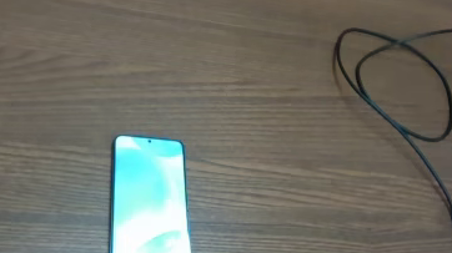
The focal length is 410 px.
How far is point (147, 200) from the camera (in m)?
0.398
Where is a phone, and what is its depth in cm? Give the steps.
Pixel: (150, 232)
Opposite edges: (112, 213), (187, 215)
Apparent size = sqrt((187 - 112)^2 + (215 - 213)^2) = 75 px
Physical size: about 7.3 cm
Distance from the camera = focal length * physical size / apparent size = 410 * 7.3 / 75 = 39.9 cm
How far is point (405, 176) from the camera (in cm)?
51.1
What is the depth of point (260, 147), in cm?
47.2
